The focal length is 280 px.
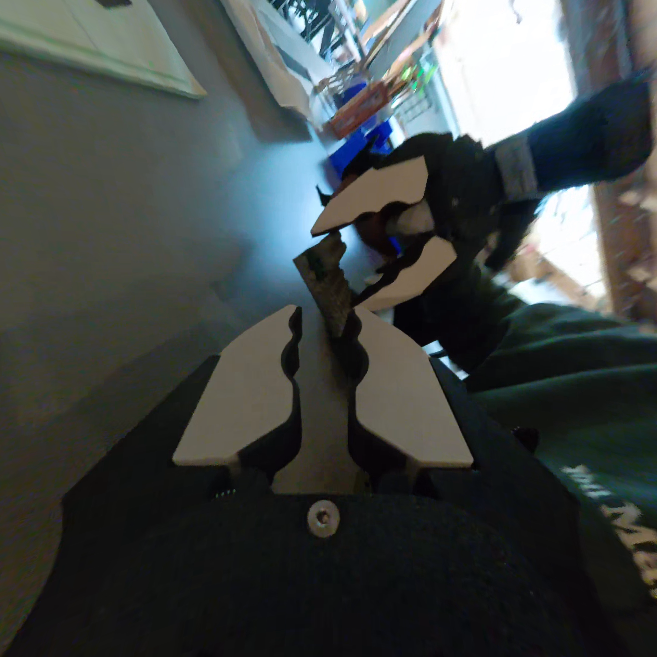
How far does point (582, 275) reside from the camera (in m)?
4.977

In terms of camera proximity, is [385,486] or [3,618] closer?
[385,486]

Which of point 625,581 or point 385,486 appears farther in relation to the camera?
point 625,581

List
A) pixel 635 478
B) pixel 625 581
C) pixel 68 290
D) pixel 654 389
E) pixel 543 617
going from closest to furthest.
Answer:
pixel 543 617
pixel 68 290
pixel 625 581
pixel 635 478
pixel 654 389

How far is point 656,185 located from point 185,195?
5546mm

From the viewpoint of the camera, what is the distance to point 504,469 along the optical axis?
0.201ft

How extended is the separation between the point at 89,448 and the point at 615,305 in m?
6.438

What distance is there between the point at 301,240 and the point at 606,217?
565.0 cm

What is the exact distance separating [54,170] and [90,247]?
4.0 centimetres

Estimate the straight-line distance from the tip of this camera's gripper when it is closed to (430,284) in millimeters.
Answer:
99

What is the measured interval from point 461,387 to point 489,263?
0.428 meters

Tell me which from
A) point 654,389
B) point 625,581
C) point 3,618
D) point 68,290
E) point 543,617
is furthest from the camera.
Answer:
point 654,389

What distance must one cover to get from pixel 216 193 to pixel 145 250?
9.8 centimetres

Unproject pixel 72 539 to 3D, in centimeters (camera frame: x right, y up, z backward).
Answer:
(-4.6, -3.8, -4.9)

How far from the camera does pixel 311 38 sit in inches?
150.57

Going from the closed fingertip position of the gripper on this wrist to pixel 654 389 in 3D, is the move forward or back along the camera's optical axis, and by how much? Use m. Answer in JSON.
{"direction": "forward", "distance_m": 0.075}

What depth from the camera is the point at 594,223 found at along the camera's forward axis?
13.406ft

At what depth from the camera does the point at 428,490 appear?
0.060 m

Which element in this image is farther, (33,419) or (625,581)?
(625,581)

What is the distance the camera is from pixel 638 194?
11.930 feet

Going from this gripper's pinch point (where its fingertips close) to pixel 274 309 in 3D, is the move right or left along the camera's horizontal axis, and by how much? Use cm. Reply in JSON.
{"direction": "left", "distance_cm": 4.6}

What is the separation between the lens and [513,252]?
0.418m

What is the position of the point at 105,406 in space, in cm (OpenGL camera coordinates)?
(-9.5, -3.3, -11.7)

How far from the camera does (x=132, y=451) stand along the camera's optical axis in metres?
0.063

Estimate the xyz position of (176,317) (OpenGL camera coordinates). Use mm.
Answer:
(-88, 7, -160)

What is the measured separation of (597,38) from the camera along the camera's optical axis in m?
3.112

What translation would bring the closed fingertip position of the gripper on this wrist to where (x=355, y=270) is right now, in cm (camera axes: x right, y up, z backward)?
(4.8, 9.2, -33.4)
